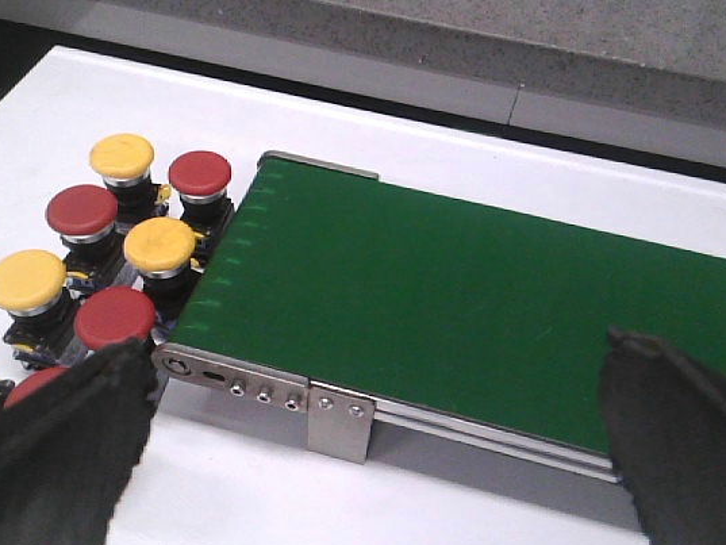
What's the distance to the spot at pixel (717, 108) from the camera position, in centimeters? That's 49.8 cm.
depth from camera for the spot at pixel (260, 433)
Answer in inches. About 15.2 in.
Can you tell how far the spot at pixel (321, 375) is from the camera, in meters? Close to 0.333 m.
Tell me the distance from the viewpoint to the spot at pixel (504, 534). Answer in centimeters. The depth is 36.3 cm.
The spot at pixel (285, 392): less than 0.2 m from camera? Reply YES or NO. NO
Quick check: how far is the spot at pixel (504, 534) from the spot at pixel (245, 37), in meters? I get 0.423 m.
